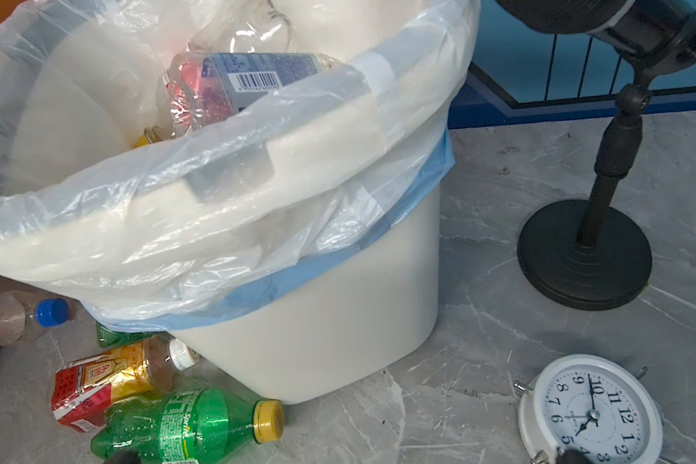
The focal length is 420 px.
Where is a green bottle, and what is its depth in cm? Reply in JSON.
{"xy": [185, 431], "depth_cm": 33.6}
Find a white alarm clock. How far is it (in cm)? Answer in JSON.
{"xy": [588, 410], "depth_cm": 30.0}
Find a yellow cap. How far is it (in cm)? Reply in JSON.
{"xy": [267, 410], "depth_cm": 34.6}
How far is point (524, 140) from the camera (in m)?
0.515
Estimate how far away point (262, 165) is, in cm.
14.7
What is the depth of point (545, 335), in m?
0.374
